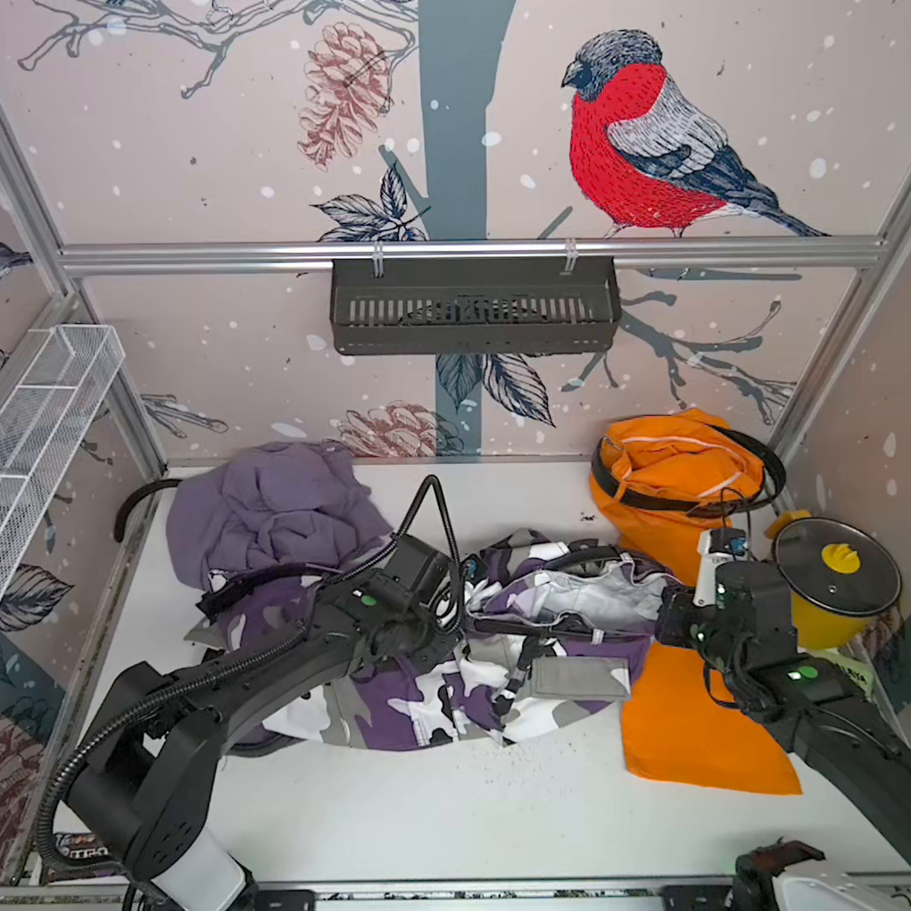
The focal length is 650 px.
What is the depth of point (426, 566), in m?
0.688
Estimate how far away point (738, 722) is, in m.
0.885
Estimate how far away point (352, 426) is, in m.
1.228
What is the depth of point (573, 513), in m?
1.153
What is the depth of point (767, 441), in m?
1.241
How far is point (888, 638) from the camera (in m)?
0.965
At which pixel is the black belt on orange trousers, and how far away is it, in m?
(745, 502), 1.128 m
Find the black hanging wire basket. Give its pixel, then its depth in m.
(379, 307), 0.958 m
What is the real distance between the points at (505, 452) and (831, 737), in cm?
82.0
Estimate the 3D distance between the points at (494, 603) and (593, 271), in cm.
50.1
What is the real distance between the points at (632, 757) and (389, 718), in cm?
33.1
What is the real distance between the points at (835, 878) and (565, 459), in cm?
81.6
